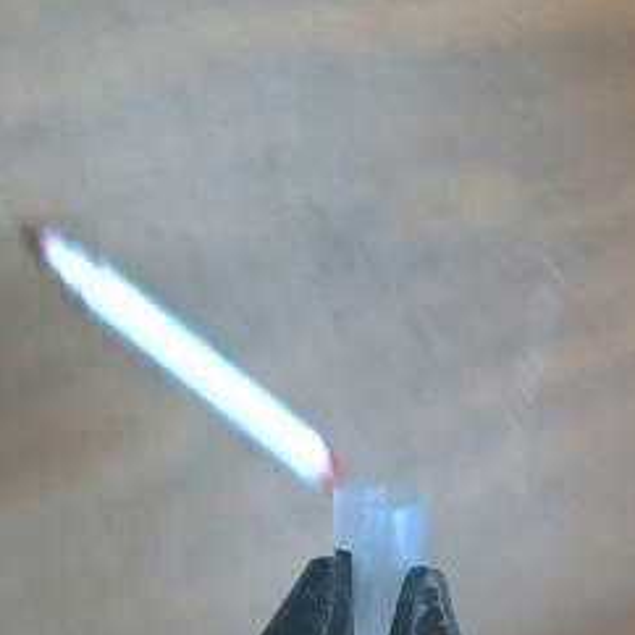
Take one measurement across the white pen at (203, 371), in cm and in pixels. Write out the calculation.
Actual span ≈ 9.2 cm
Opposite edges: (25, 229), (336, 478)
Span in the image = √((336 - 25)² + (478 - 229)²) = 398 px
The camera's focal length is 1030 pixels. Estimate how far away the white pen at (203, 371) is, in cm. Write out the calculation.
Depth = focal length · actual span / span in the image = 1030 · 9.2 / 398 = 23.8 cm
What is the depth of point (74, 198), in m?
0.223
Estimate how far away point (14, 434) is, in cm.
22.4
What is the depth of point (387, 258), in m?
0.253
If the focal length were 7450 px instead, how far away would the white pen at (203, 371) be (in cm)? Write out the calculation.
Depth = focal length · actual span / span in the image = 7450 · 9.2 / 398 = 172.2 cm
